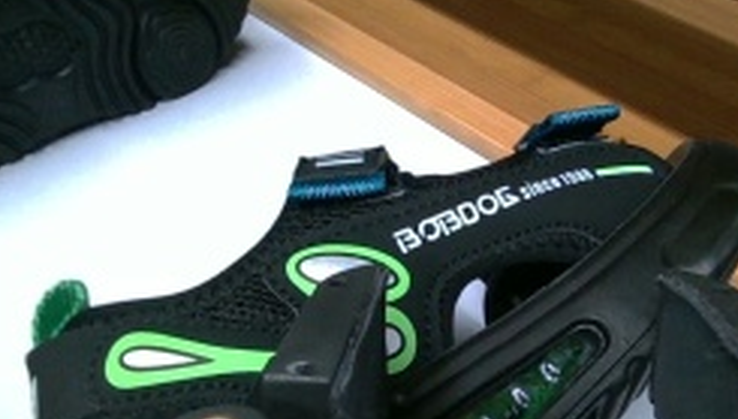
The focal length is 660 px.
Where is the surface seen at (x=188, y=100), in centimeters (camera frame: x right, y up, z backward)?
(-7.9, 4.7, -30.9)

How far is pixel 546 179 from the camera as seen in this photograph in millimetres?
120

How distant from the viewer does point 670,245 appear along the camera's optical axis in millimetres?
95

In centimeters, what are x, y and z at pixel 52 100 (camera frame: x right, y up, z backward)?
(-12.1, 4.1, -27.7)

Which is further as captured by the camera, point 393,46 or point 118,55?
point 393,46

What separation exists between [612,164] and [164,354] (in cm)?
8.6

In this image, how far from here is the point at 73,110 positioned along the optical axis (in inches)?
11.17

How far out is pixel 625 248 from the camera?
9.5cm

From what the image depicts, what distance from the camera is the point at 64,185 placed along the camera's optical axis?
0.889 ft

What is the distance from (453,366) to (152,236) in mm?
182

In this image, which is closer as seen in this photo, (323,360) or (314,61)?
(323,360)

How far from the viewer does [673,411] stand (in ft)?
0.268

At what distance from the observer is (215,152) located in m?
0.281

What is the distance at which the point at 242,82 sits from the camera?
31.7 cm

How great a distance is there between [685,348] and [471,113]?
0.681 ft

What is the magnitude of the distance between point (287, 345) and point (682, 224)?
6.5cm

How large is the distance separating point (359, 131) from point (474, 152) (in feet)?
0.164

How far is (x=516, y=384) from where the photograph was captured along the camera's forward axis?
0.085m

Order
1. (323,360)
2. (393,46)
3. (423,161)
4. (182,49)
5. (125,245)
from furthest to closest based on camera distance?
(393,46) > (182,49) > (423,161) > (125,245) > (323,360)

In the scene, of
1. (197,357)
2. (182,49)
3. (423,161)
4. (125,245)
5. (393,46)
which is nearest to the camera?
(197,357)

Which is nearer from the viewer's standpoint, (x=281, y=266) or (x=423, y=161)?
(x=281, y=266)

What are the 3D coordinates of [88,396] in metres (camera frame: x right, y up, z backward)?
(-0.039, -0.027, -0.097)

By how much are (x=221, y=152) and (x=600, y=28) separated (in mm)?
201
